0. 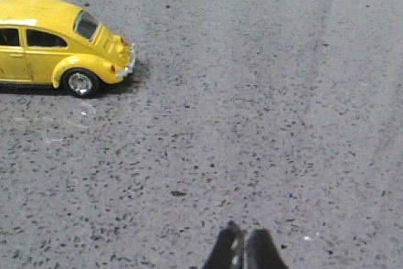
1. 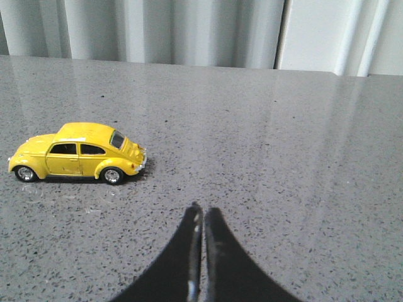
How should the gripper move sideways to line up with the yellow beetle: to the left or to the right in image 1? Left.
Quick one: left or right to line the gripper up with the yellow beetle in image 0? Left.
